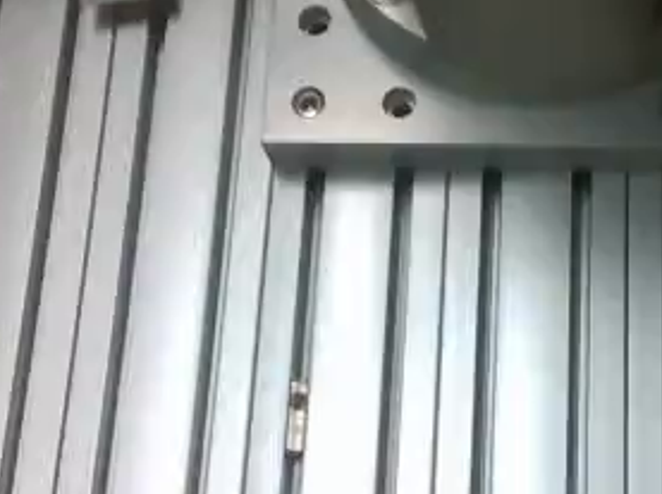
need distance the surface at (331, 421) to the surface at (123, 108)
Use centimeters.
13.6 cm
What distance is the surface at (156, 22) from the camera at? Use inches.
20.8 in
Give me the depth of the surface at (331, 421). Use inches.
18.3 in
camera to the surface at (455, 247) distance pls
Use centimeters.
47.8 cm
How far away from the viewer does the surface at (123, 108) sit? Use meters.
0.518 m
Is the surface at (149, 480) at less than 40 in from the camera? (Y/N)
Y
